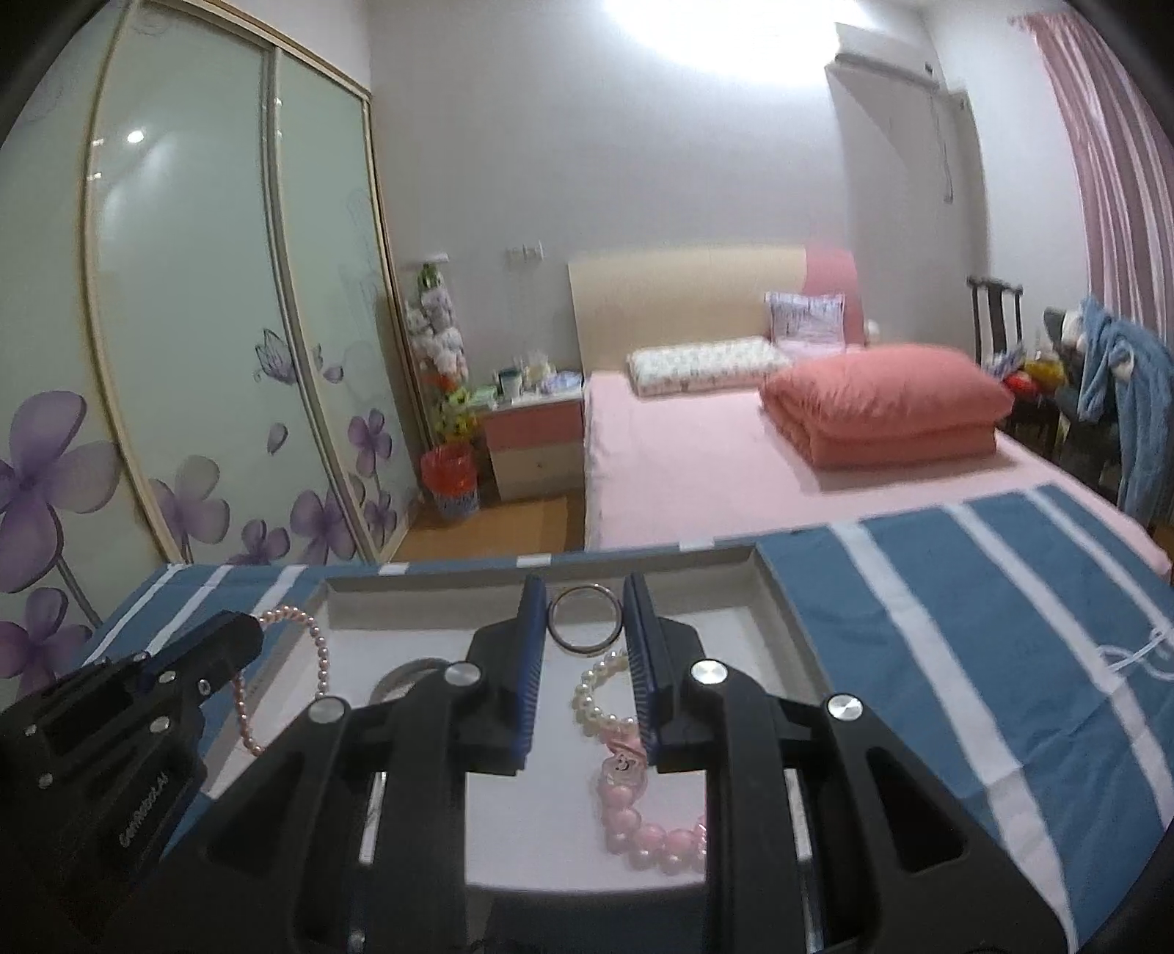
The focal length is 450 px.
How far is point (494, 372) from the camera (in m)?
2.143
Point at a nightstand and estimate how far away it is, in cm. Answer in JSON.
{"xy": [532, 435], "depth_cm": 192.3}
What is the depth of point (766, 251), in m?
1.821
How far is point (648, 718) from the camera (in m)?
0.072
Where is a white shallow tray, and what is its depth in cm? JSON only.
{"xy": [536, 833], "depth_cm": 15.3}
